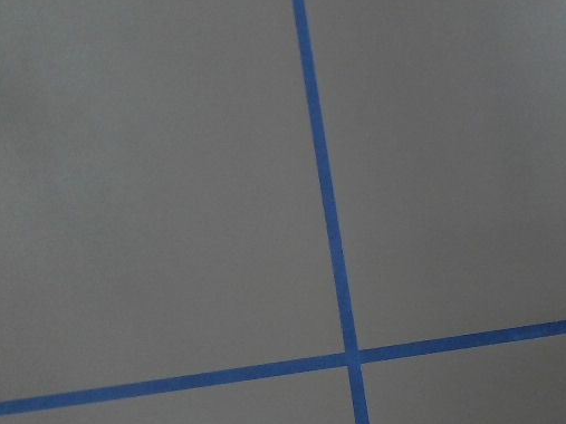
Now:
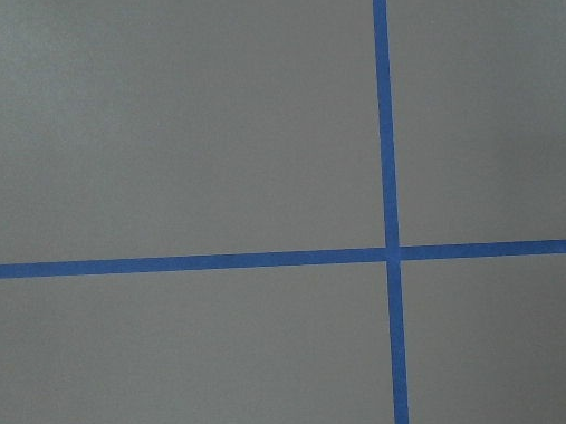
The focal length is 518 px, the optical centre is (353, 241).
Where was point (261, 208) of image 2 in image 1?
[223, 326]
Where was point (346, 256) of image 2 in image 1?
[308, 364]
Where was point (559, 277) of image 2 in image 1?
[516, 365]
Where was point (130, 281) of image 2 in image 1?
[103, 410]
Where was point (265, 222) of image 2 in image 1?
[227, 340]
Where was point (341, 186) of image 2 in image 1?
[297, 298]
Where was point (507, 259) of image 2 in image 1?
[463, 352]
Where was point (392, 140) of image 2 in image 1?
[341, 248]
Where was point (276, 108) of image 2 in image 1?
[230, 230]
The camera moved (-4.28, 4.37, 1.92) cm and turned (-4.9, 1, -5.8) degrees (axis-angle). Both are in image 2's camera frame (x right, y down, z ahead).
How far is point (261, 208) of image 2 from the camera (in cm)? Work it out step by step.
Same point in image 1: (223, 326)
Lens distortion: small
Corrected for the turn = (223, 326) rotated by (4.9, -1, 5.8) degrees = (209, 267)
Parallax in y = 267 - 208 = 59 px
Pixels from centre = 267 - 241 = 26 px
Depth = (focal length · move down - pixels from centre · move ahead) / parallax = (518 · 4.37 - 26 · 1.92) / 59 = (2263.66 - 49.92) / 59 = 2213.74 / 59 = 37.5 cm
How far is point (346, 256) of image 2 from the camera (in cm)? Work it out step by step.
Same point in image 1: (308, 364)
Lens distortion: small
Corrected for the turn = (308, 364) rotated by (4.9, -1, 5.8) degrees = (290, 313)
Parallax in y = 313 - 256 = 57 px
Pixels from centre = 313 - 241 = 72 px
Depth = (focal length · move down - pixels from centre · move ahead) / parallax = (518 · 4.37 - 72 · 1.92) / 57 = (2263.66 - 138.24) / 57 = 2125.42 / 57 = 37.3 cm
